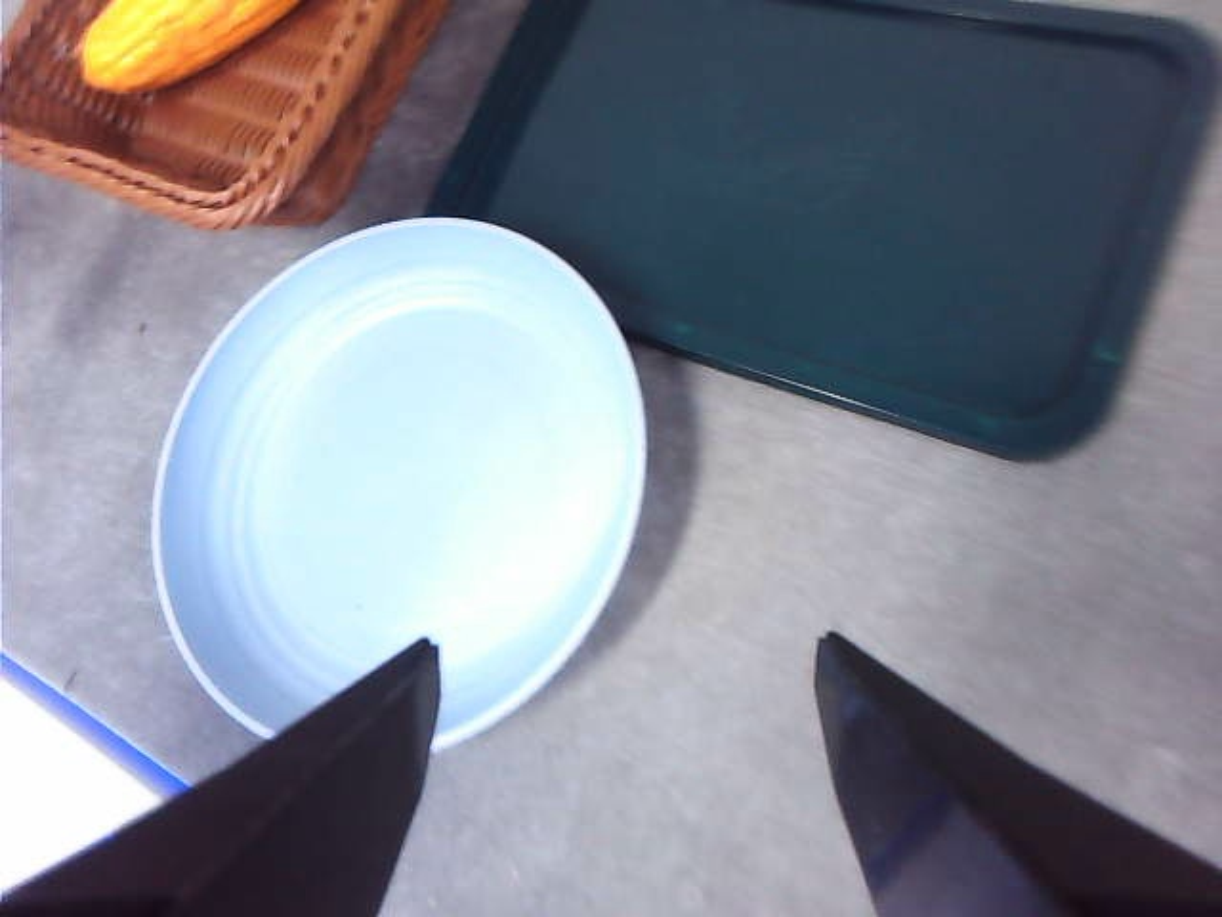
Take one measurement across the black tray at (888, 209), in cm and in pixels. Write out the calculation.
True span: about 26.7 cm
Edge pixels: (506, 56), (1156, 260)
Span in pixels = sqrt((1156 - 506)^2 + (260 - 56)^2) = 681 px
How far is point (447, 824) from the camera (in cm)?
29.2
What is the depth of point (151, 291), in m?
0.405
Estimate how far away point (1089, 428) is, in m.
0.264
